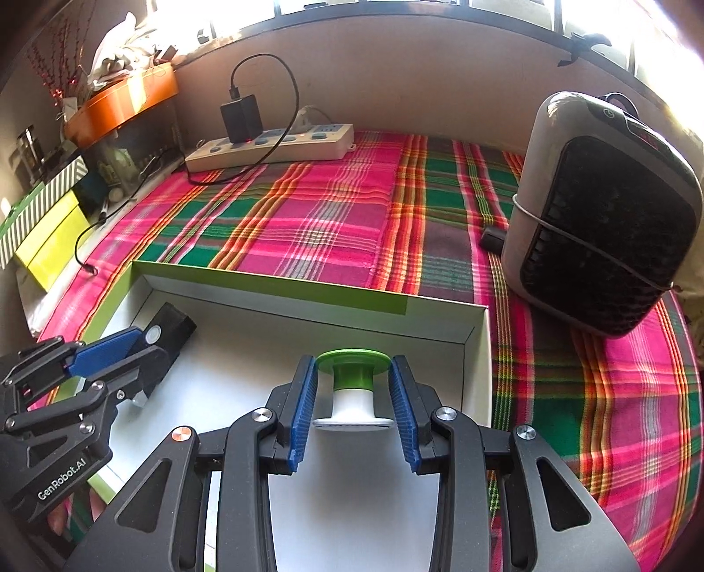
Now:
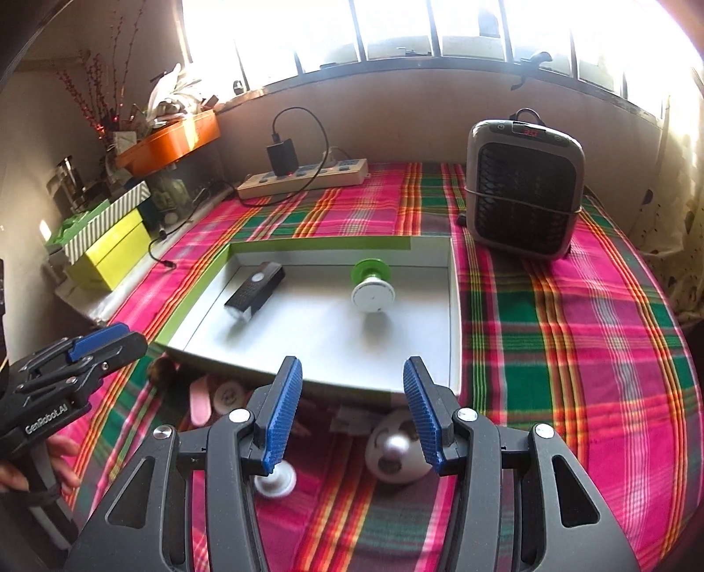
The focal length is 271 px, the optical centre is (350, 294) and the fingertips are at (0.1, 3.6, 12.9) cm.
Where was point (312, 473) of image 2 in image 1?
out of view
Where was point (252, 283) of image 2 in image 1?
[145, 346]
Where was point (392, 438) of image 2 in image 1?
out of view
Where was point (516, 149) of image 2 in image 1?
[624, 161]
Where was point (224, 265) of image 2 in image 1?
[128, 292]
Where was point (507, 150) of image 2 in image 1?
[610, 158]
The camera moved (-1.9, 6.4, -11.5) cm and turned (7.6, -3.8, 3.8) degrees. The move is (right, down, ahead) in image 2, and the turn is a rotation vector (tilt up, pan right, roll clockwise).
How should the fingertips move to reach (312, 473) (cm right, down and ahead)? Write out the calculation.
In image 1: out of view, so can't triangulate
Depth ≈ 13.8 cm
Right of the camera ≈ -2.3 cm
Down from the camera ≈ 10.9 cm
From the fingertips = (right, down, depth) - fingertips = (-2.3, 10.9, 13.8) - (0.1, 3.6, 12.9) = (-2.4, 7.3, 0.9) cm
Would the fingertips close on that exact spot? no
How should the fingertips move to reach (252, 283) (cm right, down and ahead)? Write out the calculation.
In image 1: (145, 346)
Lens distortion: too large to triangulate
Depth ≈ 24.1 cm
Right of the camera ≈ -9.1 cm
Down from the camera ≈ -1.0 cm
From the fingertips = (right, down, depth) - fingertips = (-9.1, -1.0, 24.1) - (0.1, 3.6, 12.9) = (-9.2, -4.6, 11.2) cm
Would the fingertips close on that exact spot? no
